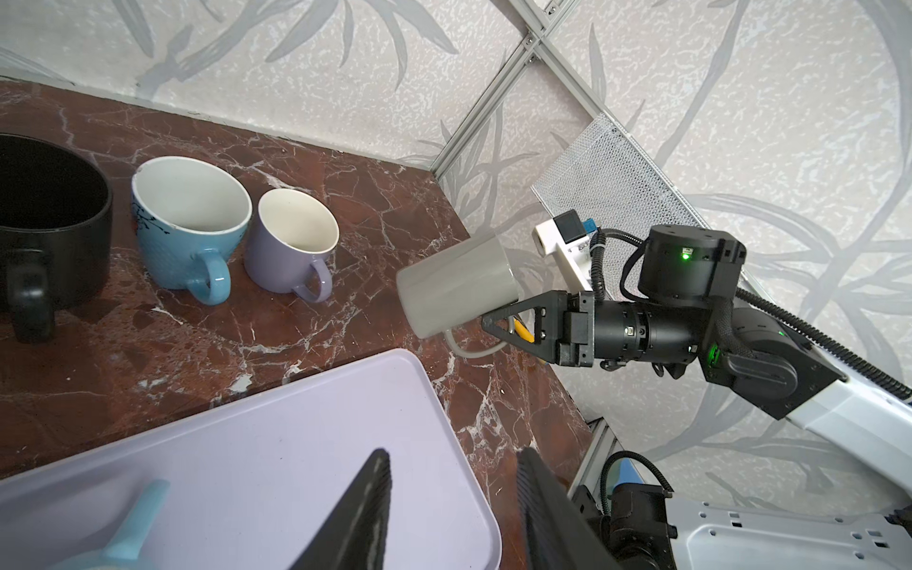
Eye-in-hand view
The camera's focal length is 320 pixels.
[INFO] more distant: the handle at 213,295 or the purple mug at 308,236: purple mug
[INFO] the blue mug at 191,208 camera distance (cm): 31
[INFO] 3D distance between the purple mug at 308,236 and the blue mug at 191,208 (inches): 5
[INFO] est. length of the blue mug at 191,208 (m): 0.12
